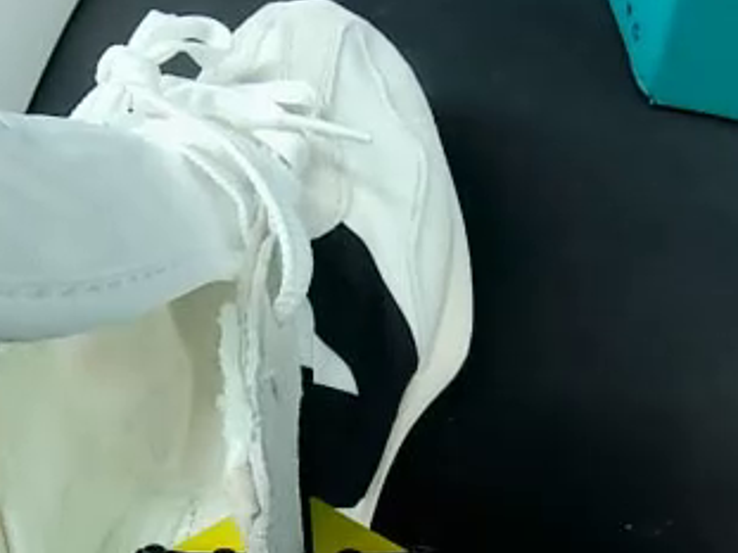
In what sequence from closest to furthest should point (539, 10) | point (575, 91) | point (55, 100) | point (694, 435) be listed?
point (694, 435) < point (575, 91) < point (539, 10) < point (55, 100)

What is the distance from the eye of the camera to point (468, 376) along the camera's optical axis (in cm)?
18.7

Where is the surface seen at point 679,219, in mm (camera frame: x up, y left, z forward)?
(28, -138, 191)

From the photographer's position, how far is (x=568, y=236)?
198mm

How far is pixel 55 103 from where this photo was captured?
0.995ft

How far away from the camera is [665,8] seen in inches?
6.27

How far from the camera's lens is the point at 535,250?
0.652 ft

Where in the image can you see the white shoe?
(136, 404)

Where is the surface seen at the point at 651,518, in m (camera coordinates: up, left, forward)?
(-0.087, -0.112, 0.154)

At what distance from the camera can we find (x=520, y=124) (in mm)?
220

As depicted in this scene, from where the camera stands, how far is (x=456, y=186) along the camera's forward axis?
21.5 centimetres

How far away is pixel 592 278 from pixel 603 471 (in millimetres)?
75

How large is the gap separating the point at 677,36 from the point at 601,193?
8.0cm

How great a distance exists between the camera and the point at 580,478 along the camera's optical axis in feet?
0.54

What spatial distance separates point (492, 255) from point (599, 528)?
0.380ft

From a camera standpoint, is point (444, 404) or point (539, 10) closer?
point (444, 404)

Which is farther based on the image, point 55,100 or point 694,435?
point 55,100

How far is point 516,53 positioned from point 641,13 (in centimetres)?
7.2
